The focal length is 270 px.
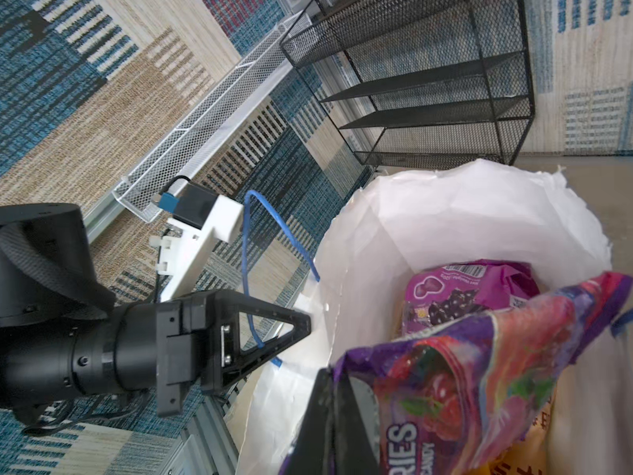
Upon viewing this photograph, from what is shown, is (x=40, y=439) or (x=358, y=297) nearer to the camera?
(x=358, y=297)

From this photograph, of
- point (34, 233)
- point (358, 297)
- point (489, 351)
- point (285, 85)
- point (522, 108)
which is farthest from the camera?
point (285, 85)

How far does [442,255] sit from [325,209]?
1.614ft

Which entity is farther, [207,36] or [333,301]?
[207,36]

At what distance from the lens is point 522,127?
42.9cm

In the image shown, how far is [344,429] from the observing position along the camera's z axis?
0.219 ft

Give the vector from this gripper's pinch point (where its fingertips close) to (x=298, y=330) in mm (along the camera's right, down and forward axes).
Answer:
(-18, 23, 130)

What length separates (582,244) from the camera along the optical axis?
0.561 ft

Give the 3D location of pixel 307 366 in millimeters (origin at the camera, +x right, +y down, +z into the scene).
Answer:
(-6, 101, 226)

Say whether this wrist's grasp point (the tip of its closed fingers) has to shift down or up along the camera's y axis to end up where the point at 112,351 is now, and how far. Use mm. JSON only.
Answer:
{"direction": "down", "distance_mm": 20}

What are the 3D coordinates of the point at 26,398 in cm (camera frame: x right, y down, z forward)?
(-18.2, 9.5, 18.0)

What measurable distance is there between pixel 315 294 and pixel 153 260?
0.424 m

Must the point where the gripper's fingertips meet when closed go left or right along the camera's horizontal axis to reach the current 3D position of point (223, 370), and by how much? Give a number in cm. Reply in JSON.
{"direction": "left", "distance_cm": 7.1}

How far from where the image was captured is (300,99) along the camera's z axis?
2.092 ft

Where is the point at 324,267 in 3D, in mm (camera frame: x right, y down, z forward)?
(8, 26, 243)

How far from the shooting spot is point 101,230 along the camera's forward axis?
445mm

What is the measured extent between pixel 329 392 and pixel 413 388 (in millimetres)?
36

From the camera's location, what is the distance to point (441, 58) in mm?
478

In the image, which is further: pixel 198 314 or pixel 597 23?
pixel 597 23

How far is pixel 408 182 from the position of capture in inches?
9.14

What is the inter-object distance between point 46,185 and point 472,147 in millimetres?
733

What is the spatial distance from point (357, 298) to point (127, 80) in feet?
1.609

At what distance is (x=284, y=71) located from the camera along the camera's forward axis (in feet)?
1.620

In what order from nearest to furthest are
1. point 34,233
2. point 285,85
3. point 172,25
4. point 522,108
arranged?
point 34,233 < point 522,108 < point 172,25 < point 285,85

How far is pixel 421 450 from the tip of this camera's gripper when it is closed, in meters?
0.043

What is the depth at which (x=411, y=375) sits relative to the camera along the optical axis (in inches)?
3.78

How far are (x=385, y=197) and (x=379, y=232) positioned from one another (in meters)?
0.038
